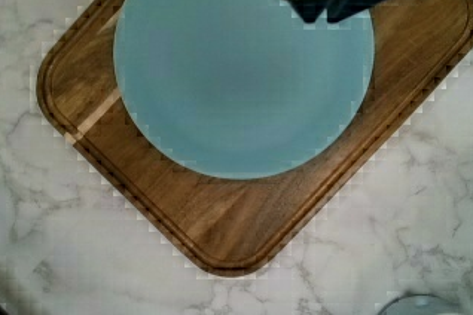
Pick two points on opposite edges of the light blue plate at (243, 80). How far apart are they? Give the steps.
Actual span ≈ 24.6 cm
Edge pixels: (119, 22), (348, 121)
Span in the image = sqrt((348 - 119)^2 + (121 - 22)^2) = 249 px
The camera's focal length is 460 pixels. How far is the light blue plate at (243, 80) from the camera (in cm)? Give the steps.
Depth = focal length * actual span / span in the image = 460 * 24.6 / 249 = 45.4 cm
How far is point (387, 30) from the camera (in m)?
0.456
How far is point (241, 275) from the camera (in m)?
0.452
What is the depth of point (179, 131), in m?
0.454
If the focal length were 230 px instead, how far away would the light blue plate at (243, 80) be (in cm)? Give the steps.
Depth = focal length * actual span / span in the image = 230 * 24.6 / 249 = 22.7 cm
